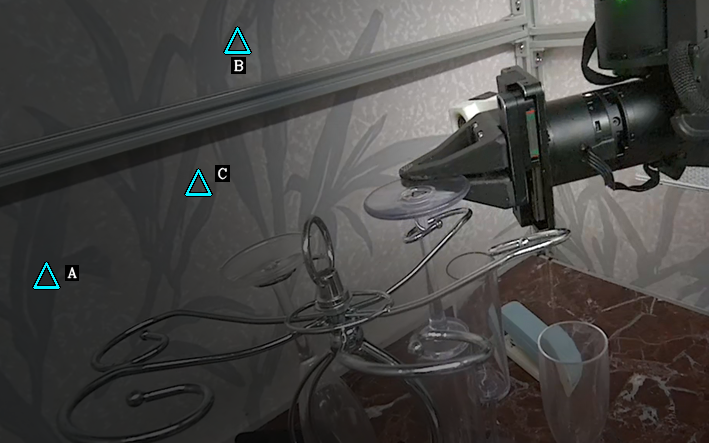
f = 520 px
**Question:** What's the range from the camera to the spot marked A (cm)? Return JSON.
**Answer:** {"value_cm": 61.6}

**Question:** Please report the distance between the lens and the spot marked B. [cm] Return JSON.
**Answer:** {"value_cm": 66.8}

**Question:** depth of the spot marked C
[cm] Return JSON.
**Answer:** {"value_cm": 67.4}

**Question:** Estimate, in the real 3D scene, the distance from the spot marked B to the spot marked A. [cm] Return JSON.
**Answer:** {"value_cm": 32.0}

